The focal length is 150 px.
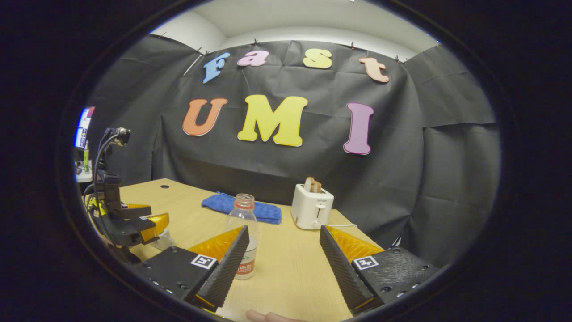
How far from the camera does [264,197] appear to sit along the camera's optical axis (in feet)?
2.465

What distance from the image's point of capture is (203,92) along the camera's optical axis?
2.660ft

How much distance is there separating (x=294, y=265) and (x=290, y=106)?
759 millimetres

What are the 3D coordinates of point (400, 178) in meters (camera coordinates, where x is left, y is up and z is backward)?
(-0.583, -0.084, -0.571)

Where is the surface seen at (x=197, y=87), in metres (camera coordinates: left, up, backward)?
(0.717, 0.695, -0.820)

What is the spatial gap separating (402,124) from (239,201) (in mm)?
833

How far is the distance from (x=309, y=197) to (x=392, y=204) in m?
0.497

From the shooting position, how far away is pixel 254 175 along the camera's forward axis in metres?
0.729

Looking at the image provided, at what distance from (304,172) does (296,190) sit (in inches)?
4.71

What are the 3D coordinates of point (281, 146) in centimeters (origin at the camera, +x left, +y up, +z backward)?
(2.7, 9.7, -70.5)

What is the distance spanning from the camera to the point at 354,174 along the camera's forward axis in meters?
0.661

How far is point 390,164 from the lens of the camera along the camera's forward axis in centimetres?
59.4

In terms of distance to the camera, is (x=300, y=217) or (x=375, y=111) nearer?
(x=300, y=217)

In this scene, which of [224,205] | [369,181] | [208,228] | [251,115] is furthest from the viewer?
[251,115]

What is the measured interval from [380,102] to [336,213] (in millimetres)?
722

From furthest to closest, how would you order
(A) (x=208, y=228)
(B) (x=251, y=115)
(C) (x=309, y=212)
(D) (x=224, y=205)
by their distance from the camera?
(B) (x=251, y=115) → (D) (x=224, y=205) → (C) (x=309, y=212) → (A) (x=208, y=228)

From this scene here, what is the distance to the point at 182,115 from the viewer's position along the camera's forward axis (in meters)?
0.808

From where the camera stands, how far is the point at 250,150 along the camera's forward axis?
2.393 ft

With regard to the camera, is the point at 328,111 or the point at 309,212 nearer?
the point at 309,212

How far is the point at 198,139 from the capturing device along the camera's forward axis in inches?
30.66

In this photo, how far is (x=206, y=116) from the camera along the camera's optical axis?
78.9 cm

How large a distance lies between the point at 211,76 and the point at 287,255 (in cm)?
133.3

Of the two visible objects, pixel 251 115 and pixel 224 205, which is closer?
pixel 224 205
